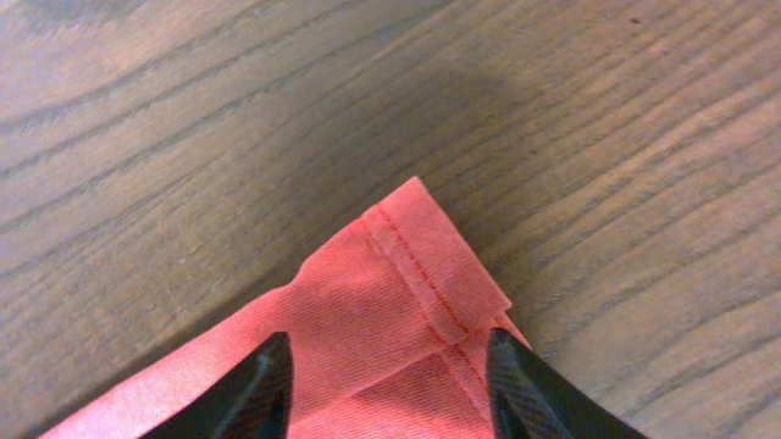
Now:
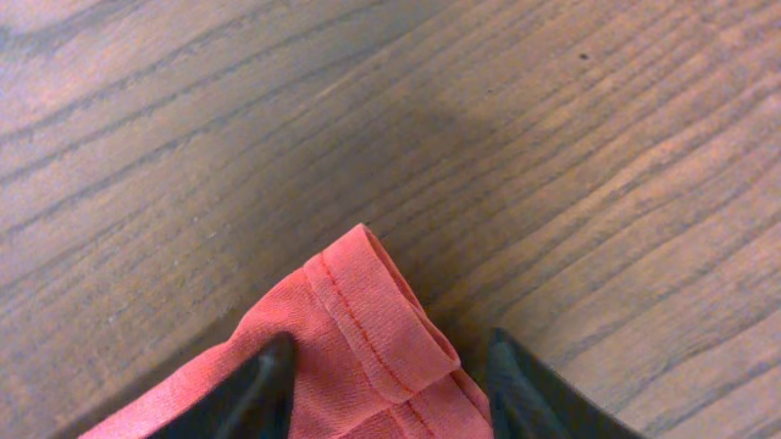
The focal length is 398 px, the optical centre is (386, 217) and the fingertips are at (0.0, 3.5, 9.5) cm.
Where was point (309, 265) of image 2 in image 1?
[367, 214]
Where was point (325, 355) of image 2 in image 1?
[382, 297]
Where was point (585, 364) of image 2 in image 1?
[621, 314]
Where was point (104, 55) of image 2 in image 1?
[171, 18]
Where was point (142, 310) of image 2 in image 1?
[208, 254]
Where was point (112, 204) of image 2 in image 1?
[181, 158]
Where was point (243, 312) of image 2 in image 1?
[302, 260]
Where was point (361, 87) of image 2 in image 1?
[415, 49]
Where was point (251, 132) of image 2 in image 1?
[310, 91]
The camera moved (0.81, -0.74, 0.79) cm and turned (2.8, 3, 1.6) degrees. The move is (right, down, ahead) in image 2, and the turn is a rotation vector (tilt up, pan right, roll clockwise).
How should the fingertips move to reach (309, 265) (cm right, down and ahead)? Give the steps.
In image 1: (367, 214)
Lens distortion: small
Without the rotation = (367, 214) rotated by (-2.8, -3, -1.6) degrees = (346, 234)
Parallax in x = 346 - 309 = 37 px
Pixels from centre = 346 - 386 = -40 px
Depth = (focal length * move right - pixels from centre * move ahead) / parallax = (398 * 0.81 - (-40) * 0.79) / 37 = (322.38 - (-31.6)) / 37 = 353.98 / 37 = 9.6 cm
Right of the camera = (x - centre x) * depth / focal length = (309 - 386) * 9.6 / 398 = -1.9 cm
Down from the camera = (y - centre y) * depth / focal length = (265 - 217) * 9.6 / 398 = 1.2 cm
From the fingertips = (right, down, depth) - fingertips = (-1.9, 1.2, 9.6) - (0.0, 3.5, 9.5) = (-1.9, -2.3, 0.1) cm
Is that point where the fingertips would close? no
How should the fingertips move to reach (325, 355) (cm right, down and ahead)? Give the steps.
In image 1: (382, 297)
Lens distortion: small
Without the rotation = (382, 297) rotated by (-2.8, -3, -1.6) degrees = (364, 318)
Parallax in x = 364 - 325 = 39 px
Pixels from centre = 364 - 386 = -22 px
Depth = (focal length * move right - pixels from centre * move ahead) / parallax = (398 * 0.81 - (-22) * 0.79) / 39 = (322.38 - (-17.38)) / 39 = 339.76 / 39 = 8.7 cm
Right of the camera = (x - centre x) * depth / focal length = (325 - 386) * 8.7 / 398 = -1.3 cm
Down from the camera = (y - centre y) * depth / focal length = (355 - 217) * 8.7 / 398 = 3.0 cm
From the fingertips = (right, down, depth) - fingertips = (-1.3, 3.0, 8.7) - (0.0, 3.5, 9.5) = (-1.3, -0.5, -0.8) cm
Is that point where the fingertips would close? yes
